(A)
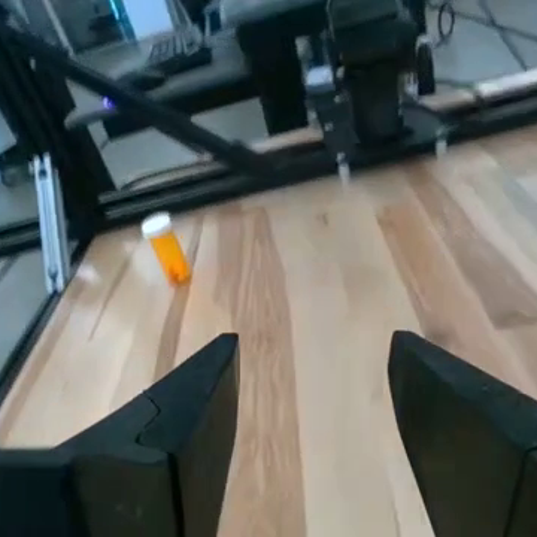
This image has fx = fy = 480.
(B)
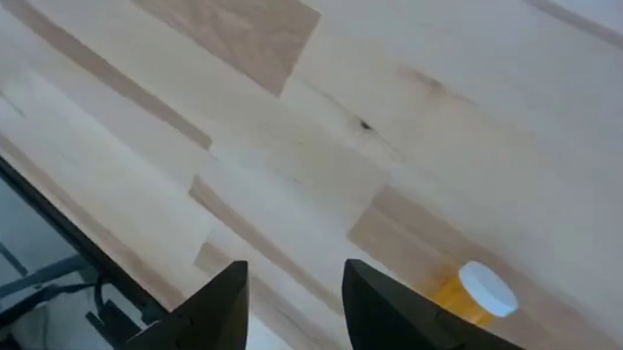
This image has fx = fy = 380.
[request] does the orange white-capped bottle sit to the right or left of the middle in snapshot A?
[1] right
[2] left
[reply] 2
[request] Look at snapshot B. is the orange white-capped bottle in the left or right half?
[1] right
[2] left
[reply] 1
